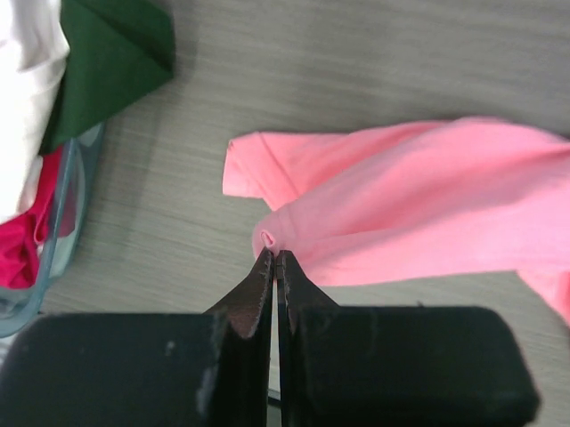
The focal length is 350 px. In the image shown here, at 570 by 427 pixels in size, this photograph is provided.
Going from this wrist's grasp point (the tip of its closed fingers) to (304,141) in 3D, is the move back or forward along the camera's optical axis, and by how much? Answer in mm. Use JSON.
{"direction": "forward", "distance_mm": 139}

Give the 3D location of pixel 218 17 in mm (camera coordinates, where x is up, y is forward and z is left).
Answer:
(163, 284, 55)

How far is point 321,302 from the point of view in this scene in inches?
3.53

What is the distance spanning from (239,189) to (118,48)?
139 millimetres

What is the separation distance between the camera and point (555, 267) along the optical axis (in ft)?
0.878

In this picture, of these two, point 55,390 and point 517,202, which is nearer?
point 55,390

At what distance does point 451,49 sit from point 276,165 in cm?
16.0

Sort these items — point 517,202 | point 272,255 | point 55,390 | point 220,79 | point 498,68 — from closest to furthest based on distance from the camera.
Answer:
point 55,390
point 272,255
point 517,202
point 498,68
point 220,79

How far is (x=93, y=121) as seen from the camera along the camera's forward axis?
0.251m

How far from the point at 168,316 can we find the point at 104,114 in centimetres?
26.6

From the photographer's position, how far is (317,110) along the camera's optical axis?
28.9 centimetres

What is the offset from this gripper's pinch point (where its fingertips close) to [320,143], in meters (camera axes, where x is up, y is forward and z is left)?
(0.077, 0.136, -0.031)

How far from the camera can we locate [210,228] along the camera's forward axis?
13.18 inches

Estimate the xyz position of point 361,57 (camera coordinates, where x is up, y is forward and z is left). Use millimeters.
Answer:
(124, 272, -59)

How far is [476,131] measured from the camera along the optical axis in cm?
24.3

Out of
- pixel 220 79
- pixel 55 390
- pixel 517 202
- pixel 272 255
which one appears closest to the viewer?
pixel 55 390

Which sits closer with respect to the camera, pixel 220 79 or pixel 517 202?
pixel 517 202

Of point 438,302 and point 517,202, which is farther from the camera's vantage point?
point 438,302

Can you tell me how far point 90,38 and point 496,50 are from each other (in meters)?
0.285

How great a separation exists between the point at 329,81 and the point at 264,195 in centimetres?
10.8

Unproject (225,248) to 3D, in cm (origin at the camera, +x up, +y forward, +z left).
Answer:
(-3.2, 33.8, 5.8)

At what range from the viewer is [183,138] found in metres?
0.317

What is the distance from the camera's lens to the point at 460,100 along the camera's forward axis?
0.267 meters

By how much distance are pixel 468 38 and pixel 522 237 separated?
0.151m

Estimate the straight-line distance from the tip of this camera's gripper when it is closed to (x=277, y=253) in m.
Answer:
0.006

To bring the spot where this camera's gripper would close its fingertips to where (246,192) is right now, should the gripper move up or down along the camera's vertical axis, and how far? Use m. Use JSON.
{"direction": "up", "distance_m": 0.038}

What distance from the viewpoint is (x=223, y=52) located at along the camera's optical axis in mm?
291
